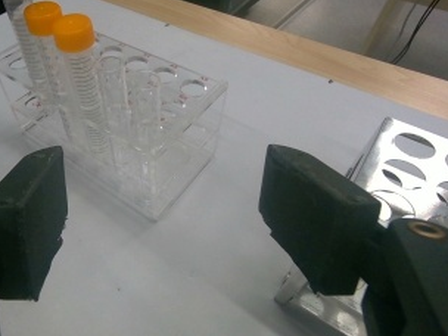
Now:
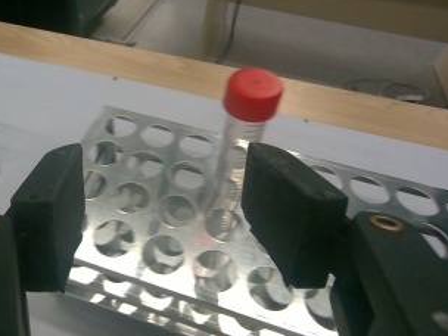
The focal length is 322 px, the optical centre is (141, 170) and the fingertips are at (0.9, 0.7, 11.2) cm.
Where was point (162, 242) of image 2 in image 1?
out of view
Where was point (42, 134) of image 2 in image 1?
[254, 128]
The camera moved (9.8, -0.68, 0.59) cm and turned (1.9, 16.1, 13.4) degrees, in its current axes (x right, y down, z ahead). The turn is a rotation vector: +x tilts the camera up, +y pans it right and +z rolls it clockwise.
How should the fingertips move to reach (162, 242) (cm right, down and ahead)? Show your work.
Same point in image 1: out of view, so can't triangulate
Estimated depth ≈ 14.5 cm
Right of the camera = (x − centre x) × depth ÷ focal length = (162 − 141) × 14.5 ÷ 322 = 0.9 cm
Down from the camera = (y − centre y) × depth ÷ focal length = (242 − 170) × 14.5 ÷ 322 = 3.2 cm
From the fingertips = (right, down, depth) − fingertips = (0.9, 3.2, 14.5) − (0.9, 0.7, 11.2) = (0.0, 2.5, 3.3) cm
Would the fingertips close on that exact spot? no
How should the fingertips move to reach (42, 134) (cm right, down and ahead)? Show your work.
Same point in image 1: (254, 128)
Lens distortion: small
Without the rotation = (254, 128) rotated by (-1.9, -16.1, -13.4) degrees = (149, 127)
Disparity in x = 149 − 42 = 107 px
Pixels from centre = 149 − 141 = 8 px
Depth = (focal length × move right − pixels from centre × move ahead) ÷ disparity = (322 × 9.8 − 8 × 0.59) ÷ 107 = (3155.6 − 4.72) ÷ 107 = 3150.88 ÷ 107 = 29.4 cm
Right of the camera = (x − centre x) × depth ÷ focal length = (42 − 141) × 29.4 ÷ 322 = -9.0 cm
Down from the camera = (y − centre y) × depth ÷ focal length = (134 − 170) × 29.4 ÷ 322 = -3.3 cm
From the fingertips = (right, down, depth) − fingertips = (-9.0, -3.3, 29.4) − (0.9, 0.7, 11.2) = (-9.9, -4.0, 18.2) cm
Would the fingertips close on that exact spot? no
